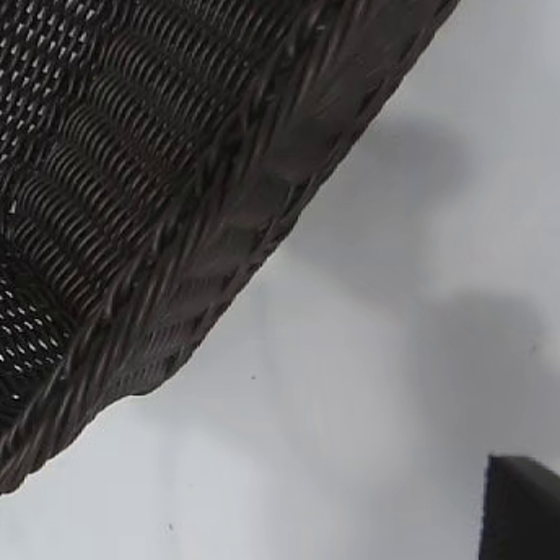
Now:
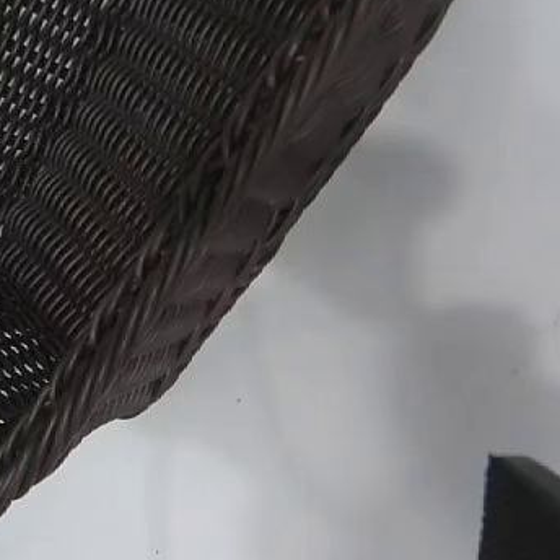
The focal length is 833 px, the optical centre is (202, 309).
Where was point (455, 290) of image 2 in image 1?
[466, 275]
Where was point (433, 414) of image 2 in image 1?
[443, 398]
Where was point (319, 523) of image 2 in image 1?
[329, 504]
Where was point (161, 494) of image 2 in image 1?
[172, 473]
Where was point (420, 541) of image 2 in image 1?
[429, 523]
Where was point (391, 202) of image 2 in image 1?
[404, 186]
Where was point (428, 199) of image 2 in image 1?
[442, 183]
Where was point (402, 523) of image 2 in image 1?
[411, 505]
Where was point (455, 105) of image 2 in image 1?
[469, 88]
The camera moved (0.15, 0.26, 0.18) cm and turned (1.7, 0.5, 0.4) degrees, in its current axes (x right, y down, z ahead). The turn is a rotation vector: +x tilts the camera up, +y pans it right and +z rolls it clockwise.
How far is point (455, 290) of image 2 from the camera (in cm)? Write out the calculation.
Match in image 1: (466, 275)
Lens distortion: small
With the camera's turn undone = (466, 275) rotated by (-1.7, -0.5, -0.4) degrees = (458, 298)
Shift in y = 298 - 290 = 8 px, too small to triangulate
Depth: about 26.9 cm
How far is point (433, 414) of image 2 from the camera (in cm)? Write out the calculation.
Match in image 1: (443, 398)
Lens distortion: small
With the camera's turn undone = (443, 398) rotated by (-1.7, -0.5, -0.4) degrees = (437, 421)
Shift in y = 421 - 414 = 7 px, too small to triangulate
Depth: about 26.3 cm
